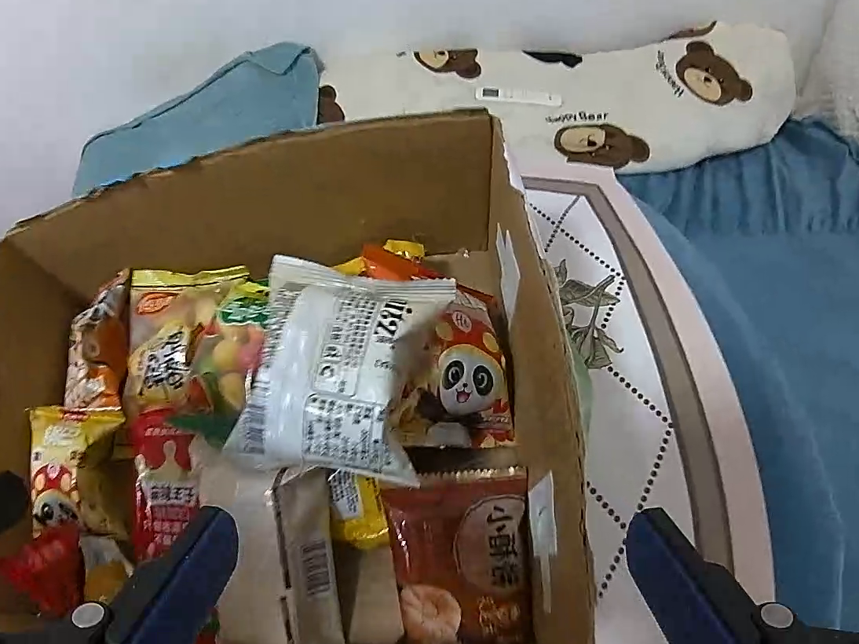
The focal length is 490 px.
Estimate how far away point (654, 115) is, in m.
0.726
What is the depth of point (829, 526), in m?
0.202
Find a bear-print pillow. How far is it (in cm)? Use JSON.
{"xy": [654, 93], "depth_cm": 72.1}
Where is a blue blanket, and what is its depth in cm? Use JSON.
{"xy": [827, 391], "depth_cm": 53.5}
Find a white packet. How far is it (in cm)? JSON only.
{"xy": [340, 375], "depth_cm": 17.2}
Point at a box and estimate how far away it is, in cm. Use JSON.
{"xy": [566, 545], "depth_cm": 14.3}
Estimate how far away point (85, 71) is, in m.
0.766
